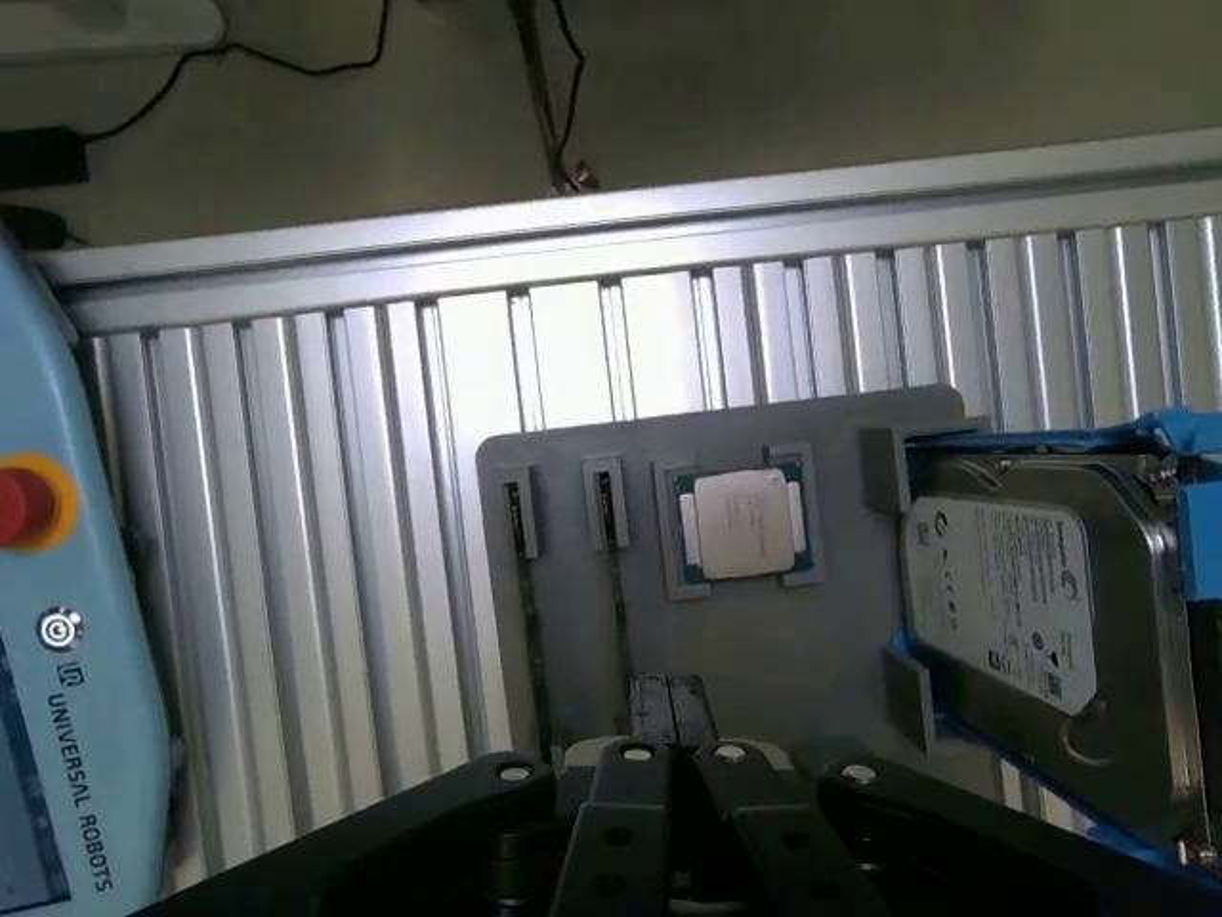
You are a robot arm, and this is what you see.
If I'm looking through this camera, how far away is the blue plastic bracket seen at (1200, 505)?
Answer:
163 mm
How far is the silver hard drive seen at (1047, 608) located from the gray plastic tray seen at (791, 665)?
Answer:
122 mm
